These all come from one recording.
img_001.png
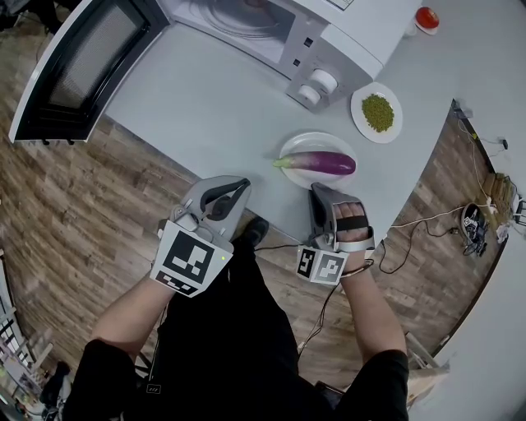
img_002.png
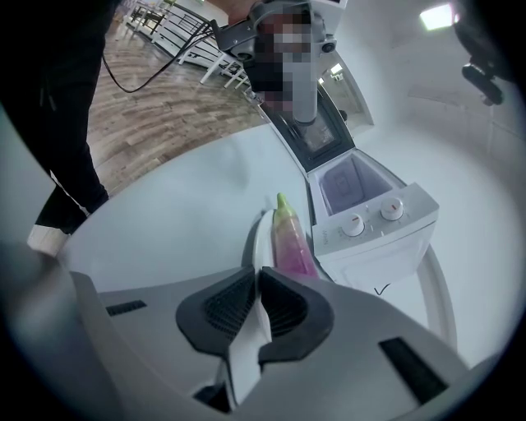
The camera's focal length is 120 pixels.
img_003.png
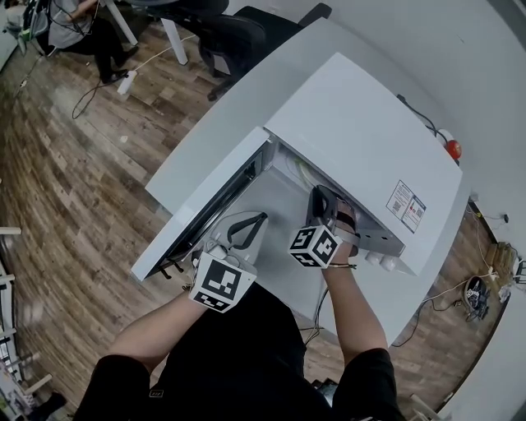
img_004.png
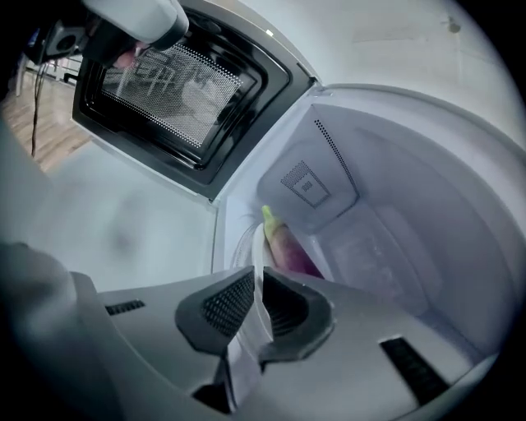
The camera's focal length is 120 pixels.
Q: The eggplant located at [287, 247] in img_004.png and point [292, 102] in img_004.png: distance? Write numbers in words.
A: Seventeen centimetres.
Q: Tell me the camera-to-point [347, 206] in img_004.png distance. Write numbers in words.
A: Twenty-eight centimetres.
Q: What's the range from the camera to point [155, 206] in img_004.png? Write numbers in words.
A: Fifteen centimetres.
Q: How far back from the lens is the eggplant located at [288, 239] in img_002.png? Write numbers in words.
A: Thirteen centimetres.
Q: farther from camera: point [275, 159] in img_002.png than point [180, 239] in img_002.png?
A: Yep.
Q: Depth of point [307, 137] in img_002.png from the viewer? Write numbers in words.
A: Forty-six centimetres.
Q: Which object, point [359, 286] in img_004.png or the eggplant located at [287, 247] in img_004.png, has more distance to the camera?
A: Point [359, 286] in img_004.png.
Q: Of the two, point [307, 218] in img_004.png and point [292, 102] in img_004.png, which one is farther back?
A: Point [307, 218] in img_004.png.
